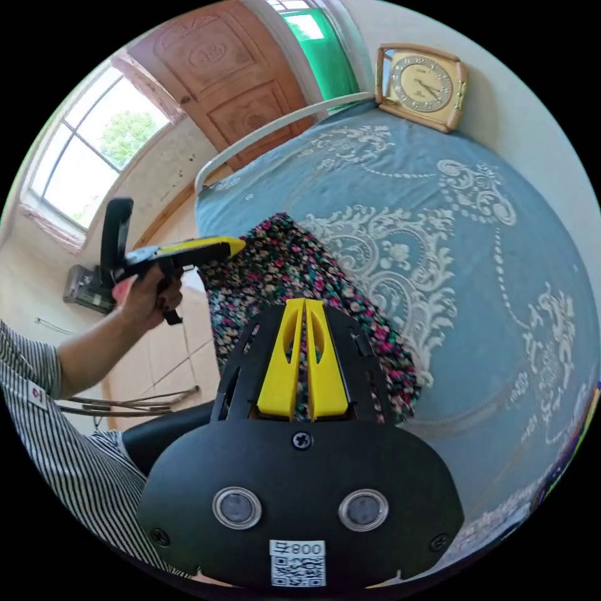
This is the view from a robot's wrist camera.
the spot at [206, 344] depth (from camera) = 41.1 inches
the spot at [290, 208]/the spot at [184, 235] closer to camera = the spot at [290, 208]
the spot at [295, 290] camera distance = 10.6 inches
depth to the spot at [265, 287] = 11.0 inches
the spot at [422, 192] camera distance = 10.7 inches
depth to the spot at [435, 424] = 6.8 inches
